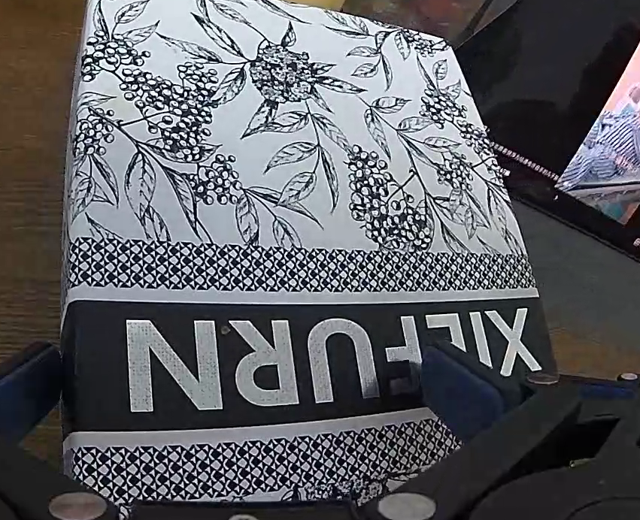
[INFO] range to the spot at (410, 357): 15 centimeters
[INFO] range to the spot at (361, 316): 15 centimeters
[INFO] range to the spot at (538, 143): 38 centimeters
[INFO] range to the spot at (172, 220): 13 centimeters
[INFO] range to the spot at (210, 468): 12 centimeters
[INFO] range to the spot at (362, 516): 6 centimeters
